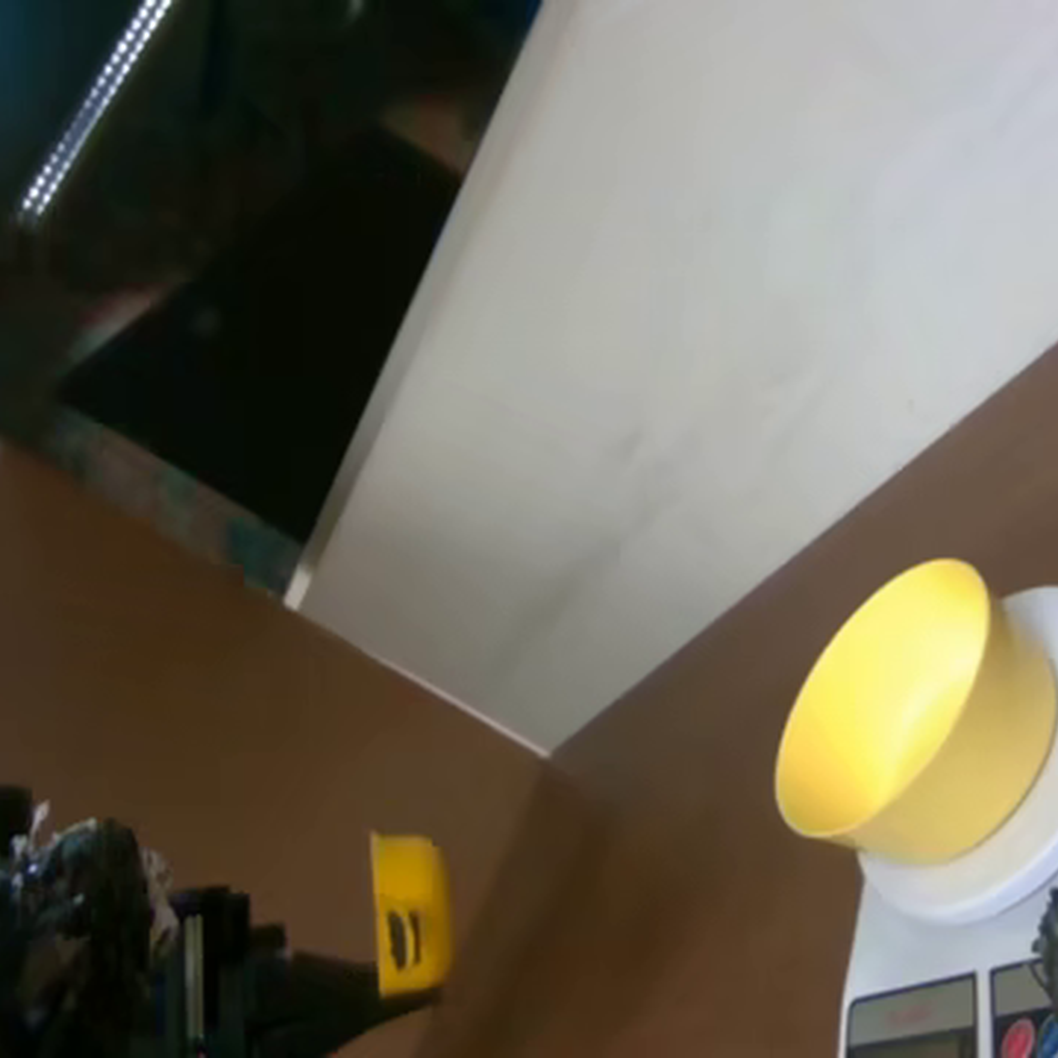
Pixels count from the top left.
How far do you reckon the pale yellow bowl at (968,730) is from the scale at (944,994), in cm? 9.8 cm
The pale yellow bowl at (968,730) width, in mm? 107 mm
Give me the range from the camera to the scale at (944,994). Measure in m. 0.327 m
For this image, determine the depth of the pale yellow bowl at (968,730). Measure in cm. 30.7 cm
